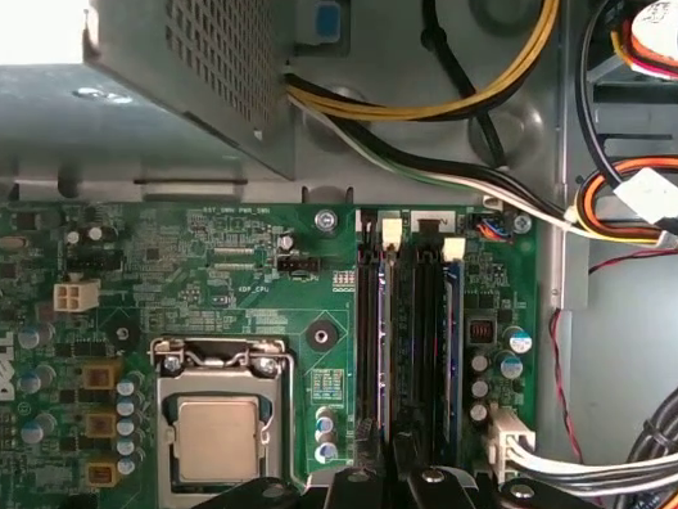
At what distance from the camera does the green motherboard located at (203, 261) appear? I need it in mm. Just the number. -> 192
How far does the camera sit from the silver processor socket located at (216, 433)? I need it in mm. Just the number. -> 190
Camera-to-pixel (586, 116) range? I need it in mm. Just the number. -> 130
